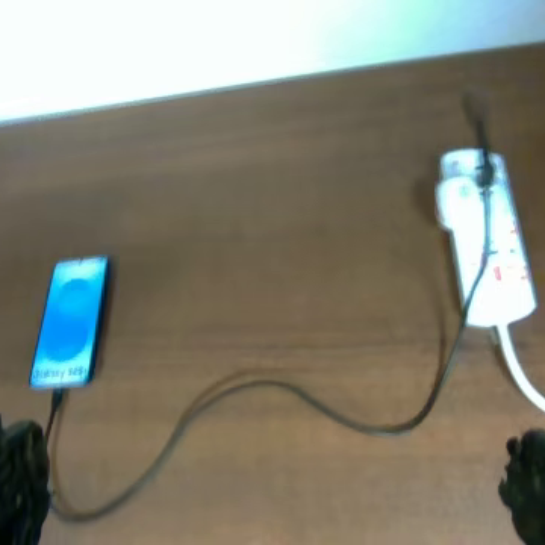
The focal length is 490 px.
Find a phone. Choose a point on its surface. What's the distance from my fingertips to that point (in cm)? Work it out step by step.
Where the fingertips would meet: pixel (283, 451), depth ~ 9.5 cm
Phone: pixel (65, 355), depth ~ 55.3 cm
Ahead = object depth - fingertip depth = 55.3 - 9.5 = 45.8 cm
Right of the fingertips ~ -24.7 cm
Down from the fingertips ~ 6.0 cm
Total distance = sqrt(ahead**2 + right**2 + down**2) = sqrt(45.8**2 + (-24.7)**2 + 6.0**2) = 52.4 cm
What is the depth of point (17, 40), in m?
0.660
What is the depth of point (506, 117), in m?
0.585
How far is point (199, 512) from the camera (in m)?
0.464
